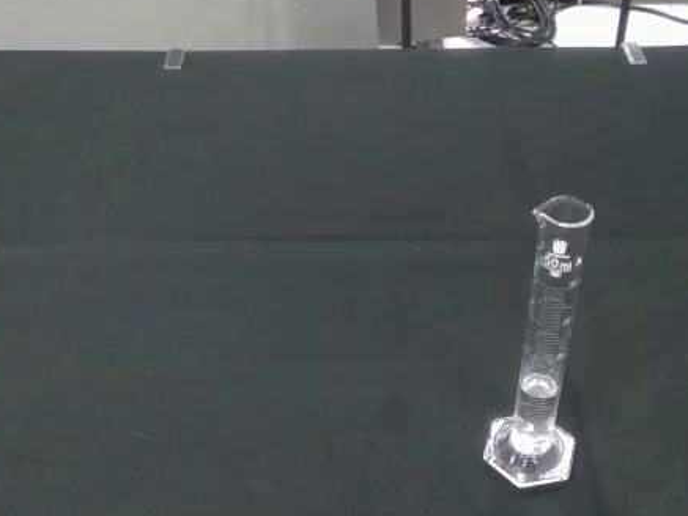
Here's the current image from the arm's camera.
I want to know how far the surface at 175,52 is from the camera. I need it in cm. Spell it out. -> one hundred five centimetres
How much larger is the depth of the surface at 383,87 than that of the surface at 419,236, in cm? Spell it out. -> nineteen centimetres
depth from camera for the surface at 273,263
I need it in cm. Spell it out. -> seventy-eight centimetres
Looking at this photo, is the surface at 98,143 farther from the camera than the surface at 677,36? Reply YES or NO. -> NO
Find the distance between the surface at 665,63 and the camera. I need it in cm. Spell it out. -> one hundred three centimetres
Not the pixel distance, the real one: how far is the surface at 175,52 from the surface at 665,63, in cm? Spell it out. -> fifty-three centimetres
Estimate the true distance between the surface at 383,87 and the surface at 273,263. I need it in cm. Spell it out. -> thirty centimetres
